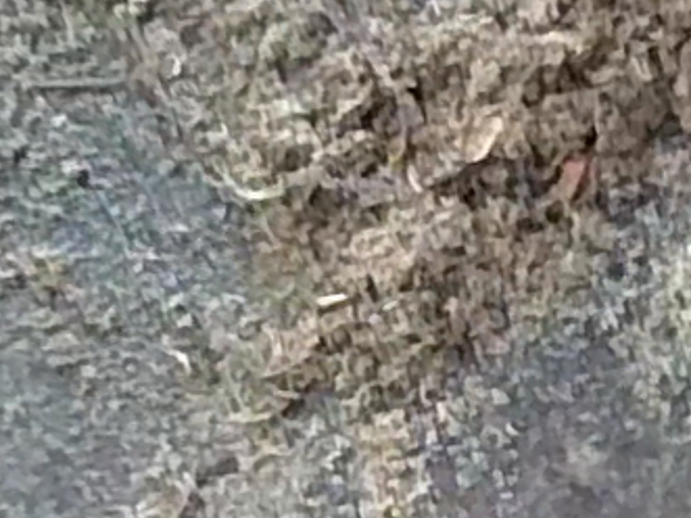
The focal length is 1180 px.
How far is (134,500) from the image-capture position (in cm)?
73.7

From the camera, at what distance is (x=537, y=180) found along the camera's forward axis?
70.1cm

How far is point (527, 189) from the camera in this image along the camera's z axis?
0.703m

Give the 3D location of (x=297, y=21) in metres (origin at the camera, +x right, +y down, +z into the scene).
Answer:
(-0.027, -0.139, 0.716)

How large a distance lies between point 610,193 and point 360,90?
0.161 m

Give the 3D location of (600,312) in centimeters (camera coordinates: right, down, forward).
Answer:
(15.6, 3.2, 71.0)

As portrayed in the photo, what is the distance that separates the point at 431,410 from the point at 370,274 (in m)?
0.093

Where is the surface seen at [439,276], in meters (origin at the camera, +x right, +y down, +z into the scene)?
(0.056, 0.011, 0.703)

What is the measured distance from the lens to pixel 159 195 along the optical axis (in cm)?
73.8

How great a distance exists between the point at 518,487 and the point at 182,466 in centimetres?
20.9

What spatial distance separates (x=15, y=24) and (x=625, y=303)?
1.325ft

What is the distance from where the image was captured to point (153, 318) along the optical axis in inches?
29.08

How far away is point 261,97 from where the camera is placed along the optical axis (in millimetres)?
720

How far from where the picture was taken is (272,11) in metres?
0.718

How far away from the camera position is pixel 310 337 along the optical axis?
721 millimetres

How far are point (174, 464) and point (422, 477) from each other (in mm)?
154

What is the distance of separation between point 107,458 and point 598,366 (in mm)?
309

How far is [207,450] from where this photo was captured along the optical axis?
0.737 meters
